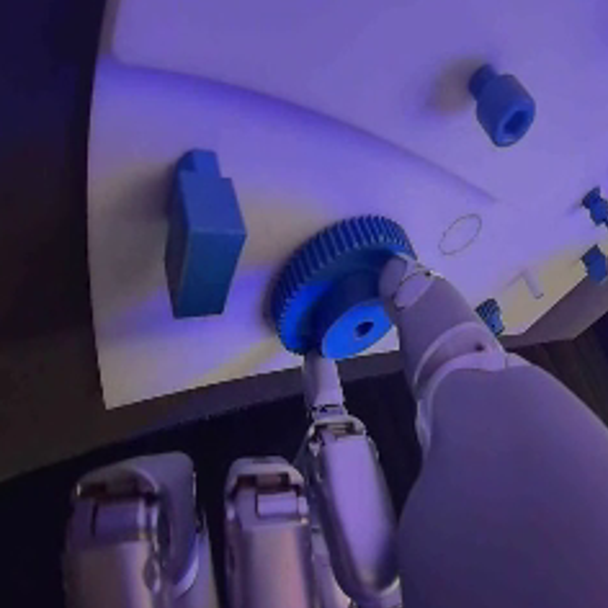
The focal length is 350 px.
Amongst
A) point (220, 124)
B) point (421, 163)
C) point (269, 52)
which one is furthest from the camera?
point (421, 163)

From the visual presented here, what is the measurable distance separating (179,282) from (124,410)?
10.3cm

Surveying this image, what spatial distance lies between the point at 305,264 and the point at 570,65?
0.10 meters

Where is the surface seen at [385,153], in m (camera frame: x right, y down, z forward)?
(0.023, -0.039, 0.107)

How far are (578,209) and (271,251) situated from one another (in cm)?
18.7

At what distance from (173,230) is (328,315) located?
2.40 inches

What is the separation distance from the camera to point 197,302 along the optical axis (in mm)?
82

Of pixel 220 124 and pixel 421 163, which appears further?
pixel 421 163

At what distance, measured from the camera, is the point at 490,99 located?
0.238ft

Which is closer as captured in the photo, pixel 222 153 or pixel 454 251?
pixel 222 153

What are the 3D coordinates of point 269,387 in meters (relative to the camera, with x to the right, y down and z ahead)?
(-0.021, 0.038, 0.204)

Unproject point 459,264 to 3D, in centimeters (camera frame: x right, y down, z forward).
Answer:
(8.1, -2.0, 17.4)

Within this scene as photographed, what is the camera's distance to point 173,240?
0.268 feet

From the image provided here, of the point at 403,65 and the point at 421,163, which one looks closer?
the point at 403,65

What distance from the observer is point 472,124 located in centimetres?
9.2

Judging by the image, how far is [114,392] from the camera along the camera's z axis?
0.13 m

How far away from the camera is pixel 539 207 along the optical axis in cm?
15.7

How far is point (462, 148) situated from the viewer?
99 millimetres

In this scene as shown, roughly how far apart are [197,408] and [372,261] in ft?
0.38

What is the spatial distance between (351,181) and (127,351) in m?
0.09

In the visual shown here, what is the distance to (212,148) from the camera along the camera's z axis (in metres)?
0.09

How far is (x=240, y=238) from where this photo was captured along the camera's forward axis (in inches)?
2.96

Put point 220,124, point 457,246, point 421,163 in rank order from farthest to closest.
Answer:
point 457,246 > point 421,163 > point 220,124
